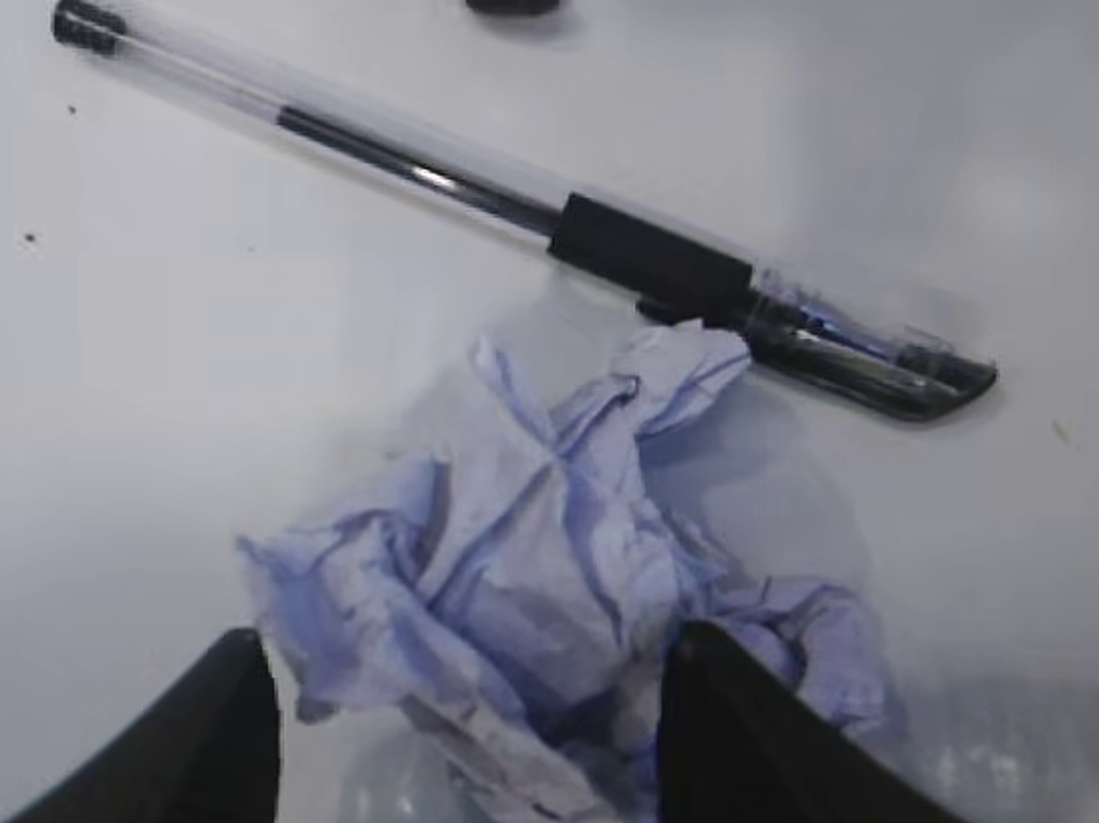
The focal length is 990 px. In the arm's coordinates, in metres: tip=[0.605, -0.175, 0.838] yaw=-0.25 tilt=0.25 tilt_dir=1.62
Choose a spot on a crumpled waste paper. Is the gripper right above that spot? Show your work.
Crumpled waste paper: at (557, 608)
Spot straight below the gripper: (460, 654)
Error right in the picture: about 0.011 m
Error up in the picture: about 0.008 m
Picture right, in the arm's axes = (cos(yaw), sin(yaw)) = (cos(-0.25), sin(-0.25)) = (0.969, -0.247)
Picture up, in the arm's axes = (-sin(yaw), cos(yaw)) = (0.247, 0.969)
Move = error right * picture right + error up * picture up = 0.011 * (0.969, -0.247) + 0.008 * (0.247, 0.969) = (0.013, 0.005) m
Goal = tip + move = (0.605, -0.175) + (0.013, 0.005) = (0.618, -0.170) m
Length of the move = sqrt(0.013^2 + 0.005^2) = 0.014 m
Lined up (within 0.02 m)? 0.014 < 0.02, so yes
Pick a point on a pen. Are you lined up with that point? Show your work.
Pen: at (507, 202)
Spot straight below the gripper: (460, 654)
Error right in the picture: about 0.004 m
Error up in the picture: about 0.057 m
Picture right, in the arm's axes = (cos(yaw), sin(yaw)) = (cos(-0.25), sin(-0.25)) = (0.969, -0.247)
Picture up, in the arm's axes = (-sin(yaw), cos(yaw)) = (0.247, 0.969)
Move = error right * picture right + error up * picture up = 0.004 * (0.969, -0.247) + 0.057 * (0.247, 0.969) = (0.018, 0.054) m
Goal = tip + move = (0.605, -0.175) + (0.018, 0.054) = (0.623, -0.121) m
Length of the move = sqrt(0.018^2 + 0.054^2) = 0.057 m
Lined up (within 0.02 m)? 0.057 >= 0.02, so no
